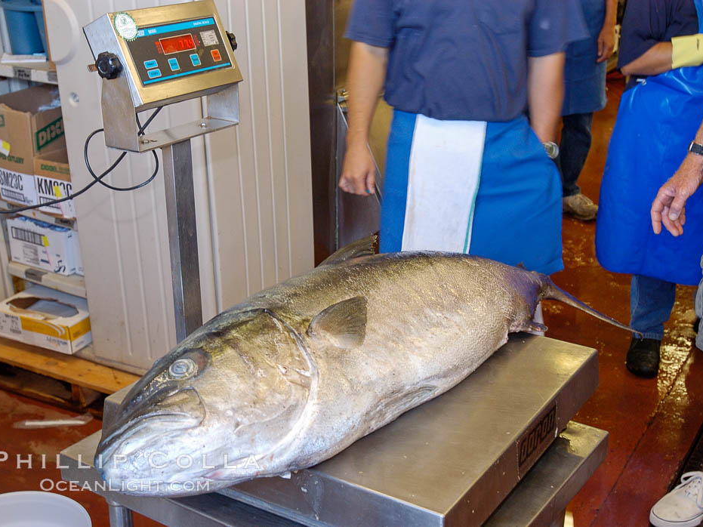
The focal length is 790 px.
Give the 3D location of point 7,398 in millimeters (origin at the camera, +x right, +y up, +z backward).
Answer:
(-1365, -536, -3150)

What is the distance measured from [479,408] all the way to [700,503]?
1352 millimetres

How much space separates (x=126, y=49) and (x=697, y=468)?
7.57 ft

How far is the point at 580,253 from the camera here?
4.35m

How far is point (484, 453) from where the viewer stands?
130 centimetres

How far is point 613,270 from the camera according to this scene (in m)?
3.05

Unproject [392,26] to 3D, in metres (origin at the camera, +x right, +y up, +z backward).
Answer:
(0.11, 0.65, -2.16)

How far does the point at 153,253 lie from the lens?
9.28ft

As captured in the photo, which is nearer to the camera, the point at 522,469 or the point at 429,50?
the point at 522,469

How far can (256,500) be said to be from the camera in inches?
52.6

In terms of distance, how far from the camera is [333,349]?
4.18 ft

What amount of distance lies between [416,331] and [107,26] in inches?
30.7

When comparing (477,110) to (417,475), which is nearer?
(417,475)

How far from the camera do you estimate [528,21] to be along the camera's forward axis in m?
2.08

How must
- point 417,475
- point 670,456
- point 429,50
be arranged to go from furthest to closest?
point 670,456, point 429,50, point 417,475

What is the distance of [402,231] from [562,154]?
2.57 metres

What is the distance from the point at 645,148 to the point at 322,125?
1320mm

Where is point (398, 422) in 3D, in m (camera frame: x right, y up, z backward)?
(0.08, -0.28, -1.38)

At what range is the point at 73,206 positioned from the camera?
9.77 feet

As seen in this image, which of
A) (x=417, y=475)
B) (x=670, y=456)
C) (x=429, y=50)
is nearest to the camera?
(x=417, y=475)

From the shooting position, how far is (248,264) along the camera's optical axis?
293 centimetres

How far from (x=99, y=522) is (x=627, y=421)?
189 cm

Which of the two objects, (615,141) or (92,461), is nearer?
(92,461)
